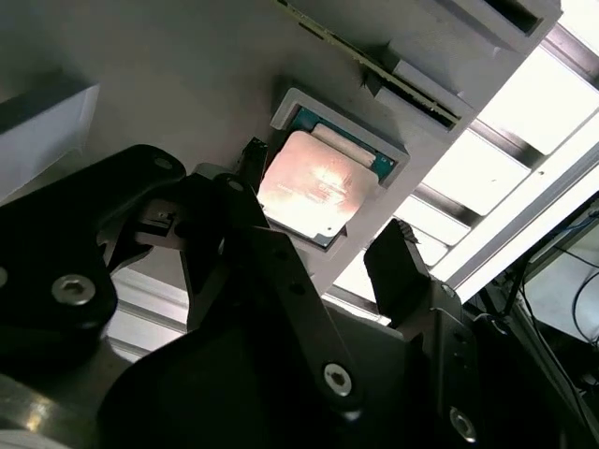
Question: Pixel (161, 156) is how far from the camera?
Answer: Its depth is about 10.4 centimeters.

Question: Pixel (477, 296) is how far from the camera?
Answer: Its depth is about 106.1 centimeters.

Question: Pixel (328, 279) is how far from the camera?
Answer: Its depth is about 20.8 centimeters.

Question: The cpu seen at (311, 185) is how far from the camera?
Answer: Its depth is about 15.7 centimeters.

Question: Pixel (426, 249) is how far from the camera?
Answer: Its depth is about 20.5 centimeters.

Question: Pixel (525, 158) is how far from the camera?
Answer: Its depth is about 17.4 centimeters.

